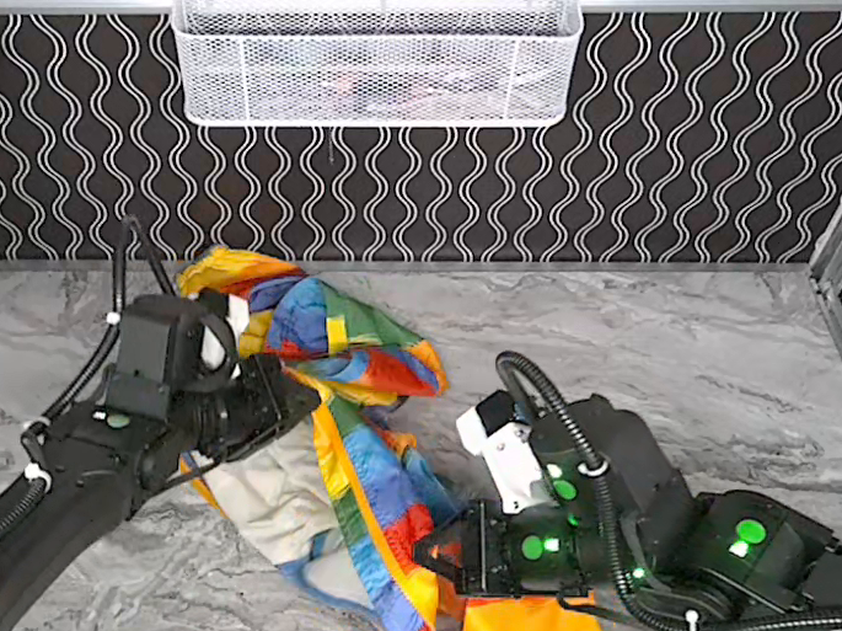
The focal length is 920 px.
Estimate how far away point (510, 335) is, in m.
1.154
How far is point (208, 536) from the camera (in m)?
0.976
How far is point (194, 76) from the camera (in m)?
0.898
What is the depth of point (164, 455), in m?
0.651
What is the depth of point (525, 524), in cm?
63.8
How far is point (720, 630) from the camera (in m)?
0.497
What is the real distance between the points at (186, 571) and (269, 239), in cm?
48.1
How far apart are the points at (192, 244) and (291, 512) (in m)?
0.462
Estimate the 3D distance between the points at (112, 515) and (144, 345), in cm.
13.2
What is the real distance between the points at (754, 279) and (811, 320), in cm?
8.9
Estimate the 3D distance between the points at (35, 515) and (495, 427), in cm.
31.8
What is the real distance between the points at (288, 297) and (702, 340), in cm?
52.5
